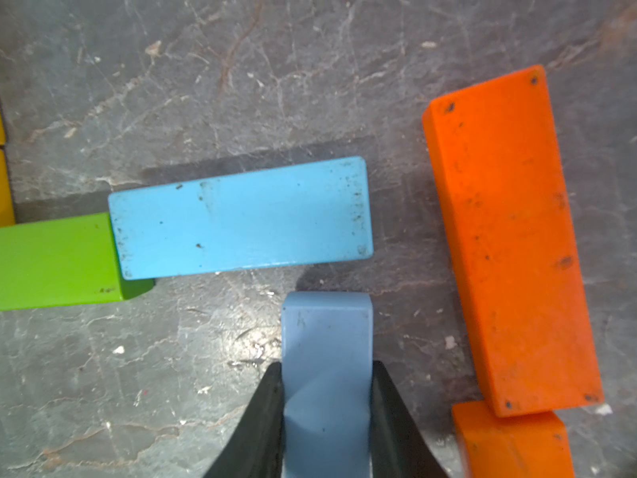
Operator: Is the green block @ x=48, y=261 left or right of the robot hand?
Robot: left
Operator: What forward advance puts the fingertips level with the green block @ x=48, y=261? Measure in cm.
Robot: 1.9
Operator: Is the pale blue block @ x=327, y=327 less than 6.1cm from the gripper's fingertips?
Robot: yes
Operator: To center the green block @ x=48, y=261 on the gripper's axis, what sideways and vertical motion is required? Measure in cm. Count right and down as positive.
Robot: (-10.3, -3.6)
